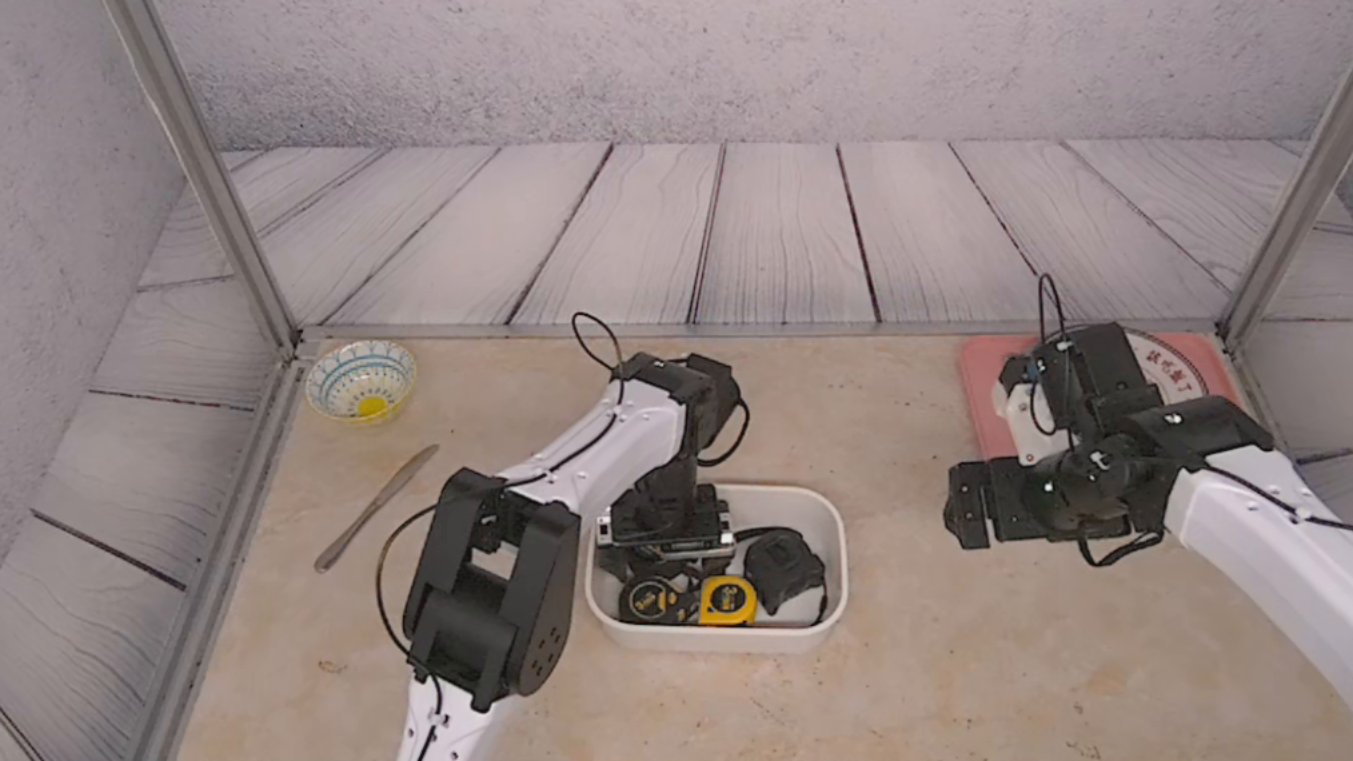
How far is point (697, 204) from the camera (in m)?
1.148
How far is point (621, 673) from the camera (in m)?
0.949
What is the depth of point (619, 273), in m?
1.222
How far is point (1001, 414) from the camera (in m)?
0.820
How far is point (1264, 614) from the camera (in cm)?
54.8
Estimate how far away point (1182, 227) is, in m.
1.169
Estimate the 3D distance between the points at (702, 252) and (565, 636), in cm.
62.9
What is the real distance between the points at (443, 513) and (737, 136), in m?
0.601
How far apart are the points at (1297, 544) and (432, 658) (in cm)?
50.3
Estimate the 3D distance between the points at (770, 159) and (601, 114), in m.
0.190
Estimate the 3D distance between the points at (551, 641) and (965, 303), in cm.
79.0
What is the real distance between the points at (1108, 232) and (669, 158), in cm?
52.1
